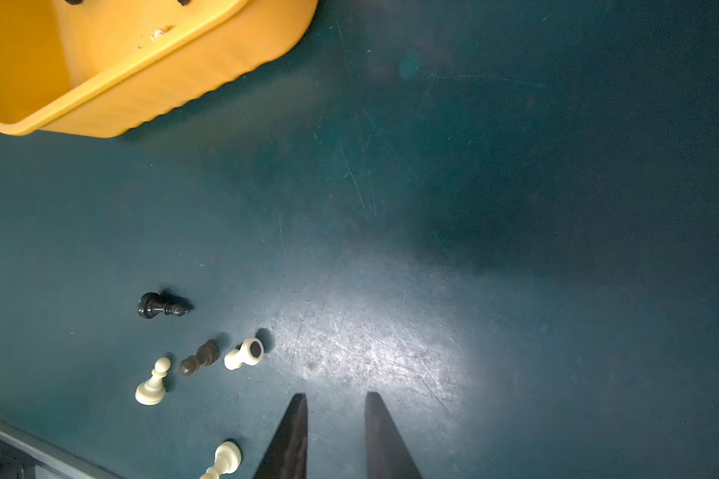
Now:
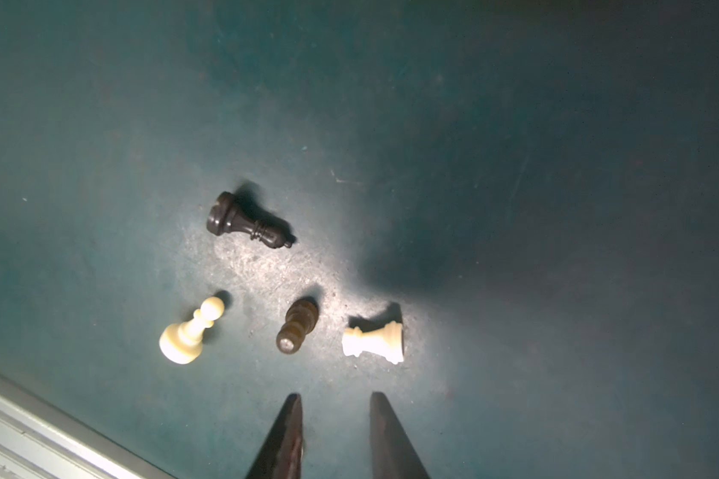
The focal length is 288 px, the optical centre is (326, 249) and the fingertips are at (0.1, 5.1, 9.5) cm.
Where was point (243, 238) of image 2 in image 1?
[164, 317]
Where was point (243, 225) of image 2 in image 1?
[157, 308]
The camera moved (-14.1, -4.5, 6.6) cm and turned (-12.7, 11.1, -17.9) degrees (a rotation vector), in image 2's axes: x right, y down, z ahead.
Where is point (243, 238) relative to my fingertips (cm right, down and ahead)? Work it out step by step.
In image 1: (164, 317)
Lens distortion: small
Without the rotation = (164, 317) rotated by (12.7, -11.1, 17.9) degrees = (78, 188)
Parallax in x = 78 - 243 = -165 px
Pixels from centre = 78 - 326 = -248 px
Depth = (focal length · move right - pixels from centre · move ahead) / parallax = (288 · (-14.1) - (-248) · 6.6) / (-165) = (-4060.8 - (-1636.8)) / (-165) = -2424 / (-165) = 14.7 cm
Right of the camera = (x - centre x) · depth / focal length = (243 - 326) · 14.7 / 288 = -4.2 cm
Down from the camera = (y - centre y) · depth / focal length = (238 - 249) · 14.7 / 288 = -0.6 cm
From the fingertips = (right, down, depth) - fingertips = (-4.2, -0.6, 14.7) - (0.1, 5.1, 9.5) = (-4.3, -5.7, 5.2) cm
Is that point where the fingertips would close? no
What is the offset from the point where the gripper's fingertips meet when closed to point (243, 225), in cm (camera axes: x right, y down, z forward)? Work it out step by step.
In image 1: (157, 308)
Lens distortion: small
Without the rotation = (157, 308) rotated by (12.7, -11.1, 17.9) degrees = (70, 176)
Parallax in x = 70 - 243 = -173 px
Pixels from centre = 70 - 326 = -256 px
Depth = (focal length · move right - pixels from centre · move ahead) / parallax = (288 · (-14.1) - (-256) · 6.6) / (-173) = (-4060.8 - (-1689.6)) / (-173) = -2371.2 / (-173) = 13.7 cm
Right of the camera = (x - centre x) · depth / focal length = (243 - 326) · 13.7 / 288 = -3.9 cm
Down from the camera = (y - centre y) · depth / focal length = (225 - 249) · 13.7 / 288 = -1.1 cm
From the fingertips = (right, down, depth) - fingertips = (-3.9, -1.1, 13.7) - (0.1, 5.1, 9.5) = (-4.0, -6.2, 4.2) cm
Is that point where the fingertips would close? no
